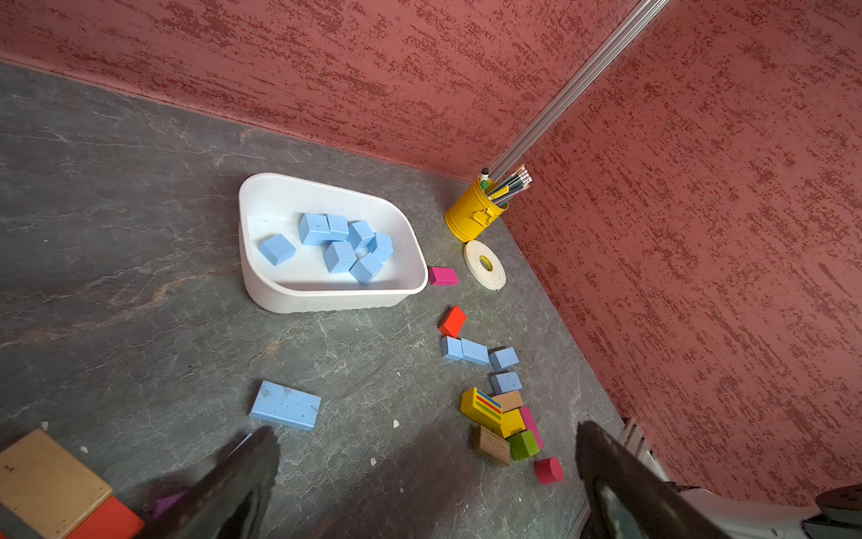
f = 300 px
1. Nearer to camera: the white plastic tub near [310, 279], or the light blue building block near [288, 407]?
I'd say the light blue building block.
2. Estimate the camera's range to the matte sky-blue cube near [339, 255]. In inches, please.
Close to 16.2 in.
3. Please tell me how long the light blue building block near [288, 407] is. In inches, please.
Somewhere around 2.3 in.
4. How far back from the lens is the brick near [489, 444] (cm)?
Its depth is about 42.4 cm.
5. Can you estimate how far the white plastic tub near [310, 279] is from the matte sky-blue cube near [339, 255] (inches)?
About 1.9 in.
